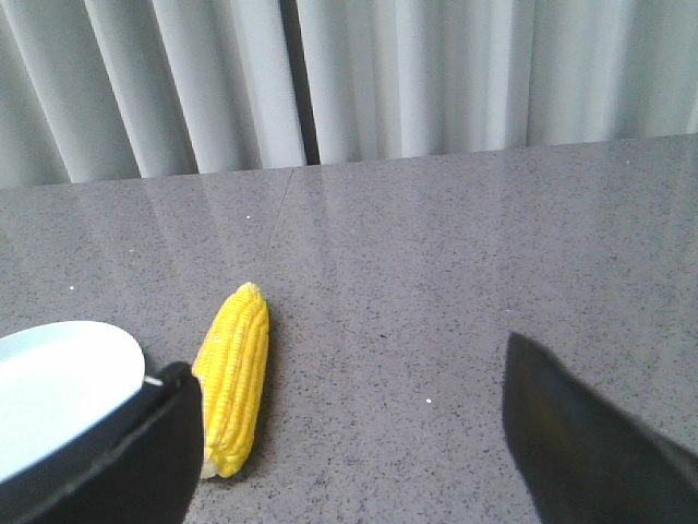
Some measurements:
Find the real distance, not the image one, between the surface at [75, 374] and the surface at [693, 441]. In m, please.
0.439m.

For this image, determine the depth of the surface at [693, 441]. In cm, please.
32.8cm.

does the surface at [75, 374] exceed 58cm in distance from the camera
Nope.

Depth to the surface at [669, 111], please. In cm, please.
69.5cm.

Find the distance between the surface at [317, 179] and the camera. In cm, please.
70.9cm.

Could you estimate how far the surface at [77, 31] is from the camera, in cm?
69.2cm.

